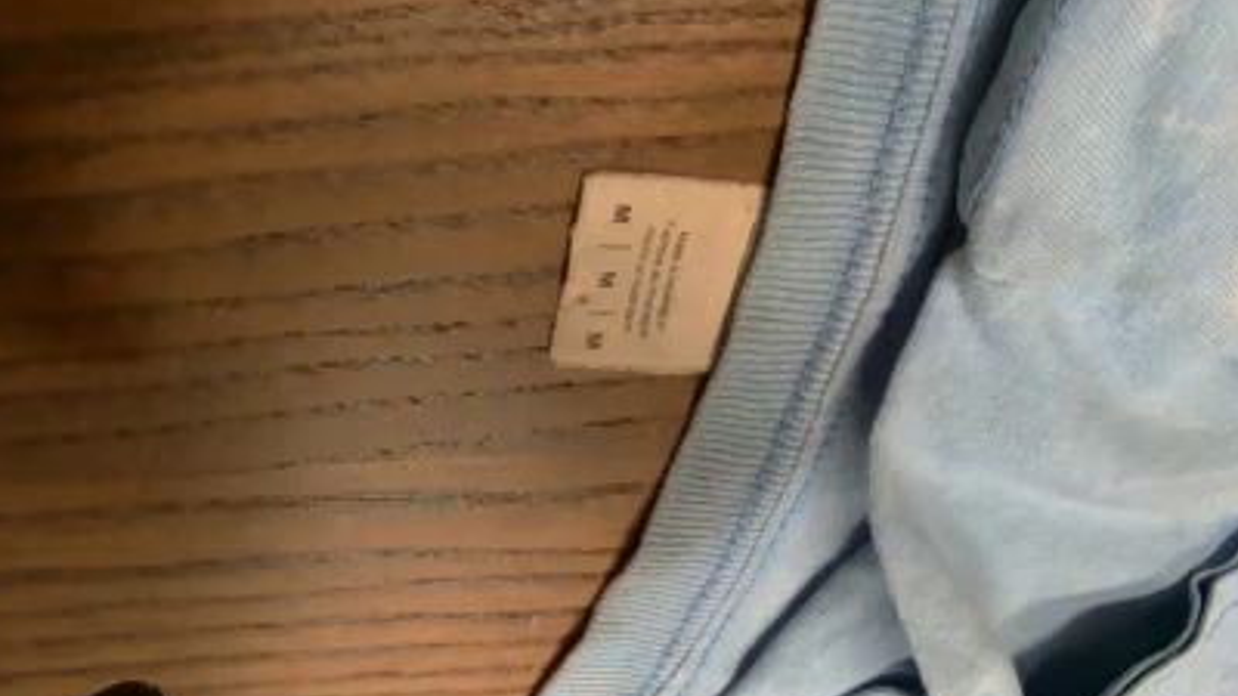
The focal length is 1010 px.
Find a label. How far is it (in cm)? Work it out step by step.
Position in the image: (666, 227)
Edge pixels: (570, 259), (734, 290)
Size in the image = √((734 − 570)² + (290 − 259)²) = 167 px
True size ≈ 2.2 cm
Distance from the camera = focal length × true size / size in the image = 1010 × 2.2 / 167 = 13.3 cm
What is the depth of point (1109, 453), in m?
0.149
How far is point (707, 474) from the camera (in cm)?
14.9
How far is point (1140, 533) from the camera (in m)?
0.169
